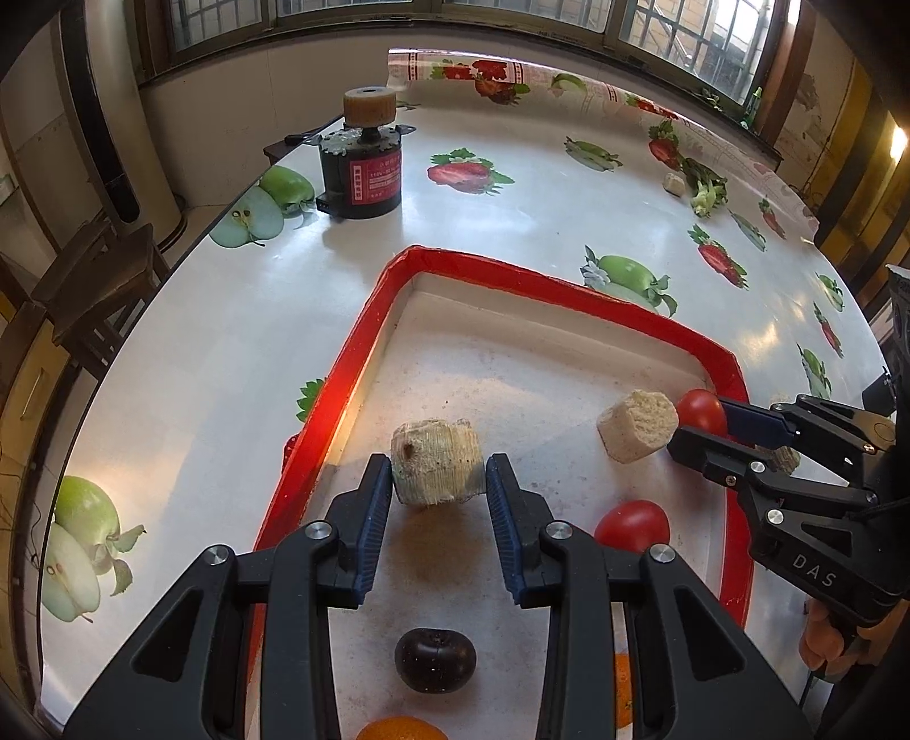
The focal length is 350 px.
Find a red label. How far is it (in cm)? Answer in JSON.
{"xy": [362, 171], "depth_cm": 19.7}
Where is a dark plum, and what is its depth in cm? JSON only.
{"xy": [435, 661], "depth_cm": 8.5}
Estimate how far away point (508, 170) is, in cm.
28.2
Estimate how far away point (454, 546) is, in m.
0.126
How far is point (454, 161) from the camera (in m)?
0.284
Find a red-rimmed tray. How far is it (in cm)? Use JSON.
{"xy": [353, 364], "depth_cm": 14.2}
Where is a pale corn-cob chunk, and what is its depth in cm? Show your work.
Position in the image: (437, 468)
Opposite edges: (392, 467), (482, 456)
Size in pixels = √((482 − 392)² + (467 − 456)²) = 91 px
Real size ≈ 3.1 cm
Distance = focal length × real size / size in pixels = 350 × 3.1 / 91 = 11.9 cm
